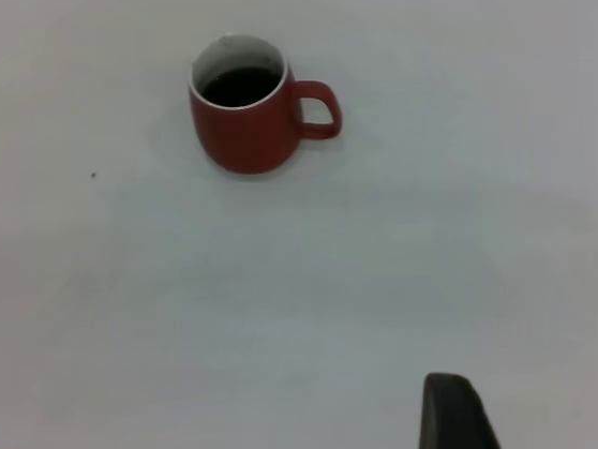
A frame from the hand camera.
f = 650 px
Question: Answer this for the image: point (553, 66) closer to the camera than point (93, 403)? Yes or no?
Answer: no

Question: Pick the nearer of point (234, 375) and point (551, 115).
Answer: point (234, 375)

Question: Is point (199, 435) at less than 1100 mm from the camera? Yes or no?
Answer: yes

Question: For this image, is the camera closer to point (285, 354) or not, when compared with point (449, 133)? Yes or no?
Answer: yes

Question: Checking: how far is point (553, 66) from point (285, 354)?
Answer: 370 mm

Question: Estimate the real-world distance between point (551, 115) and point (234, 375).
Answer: 360 mm

